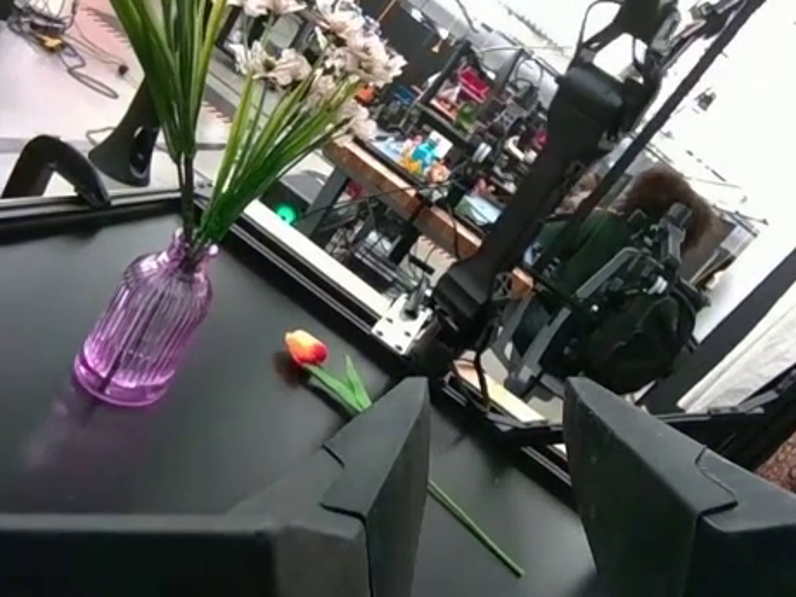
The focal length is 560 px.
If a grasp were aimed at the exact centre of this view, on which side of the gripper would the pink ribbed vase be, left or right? Left.
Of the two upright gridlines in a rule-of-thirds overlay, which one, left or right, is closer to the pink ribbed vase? Left.
